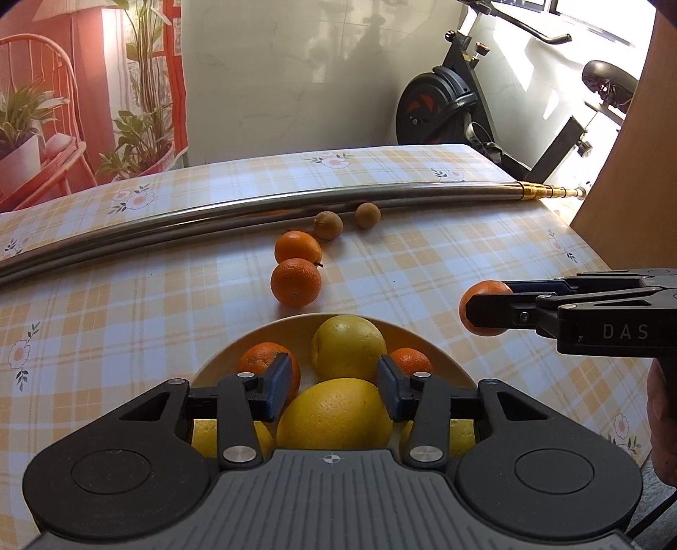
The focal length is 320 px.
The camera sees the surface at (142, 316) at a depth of 8.7 in.
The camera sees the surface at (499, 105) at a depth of 40.8 in.
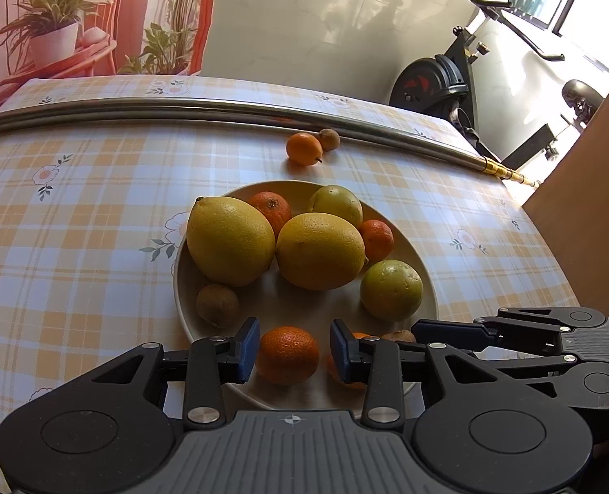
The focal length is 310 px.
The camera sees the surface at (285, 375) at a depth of 5.9 in.
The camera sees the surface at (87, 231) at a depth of 7.9 in.
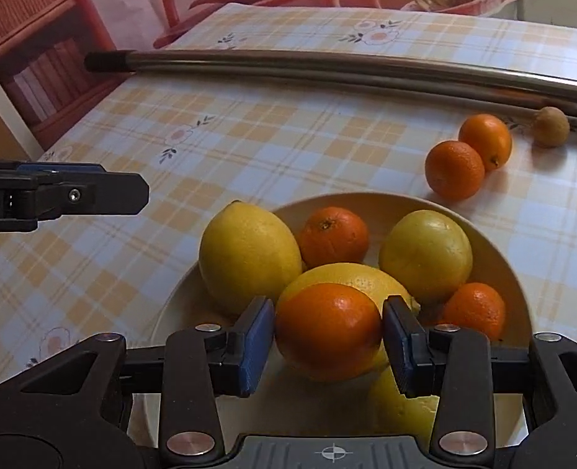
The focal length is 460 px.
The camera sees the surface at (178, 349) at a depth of 3.5 in.
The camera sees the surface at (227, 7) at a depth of 26.1 in.
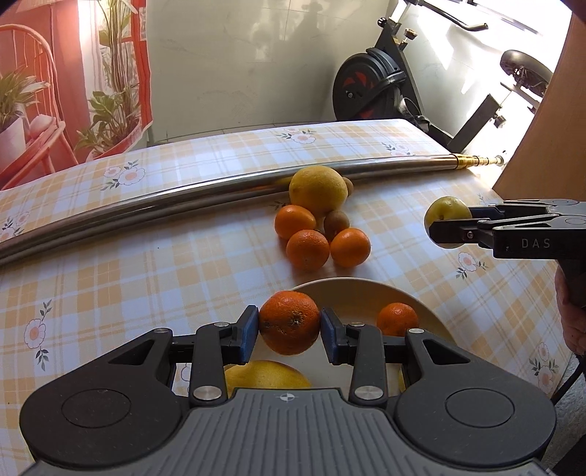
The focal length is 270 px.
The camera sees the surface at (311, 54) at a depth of 46.7 in.
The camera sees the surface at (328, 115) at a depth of 60.2 in.
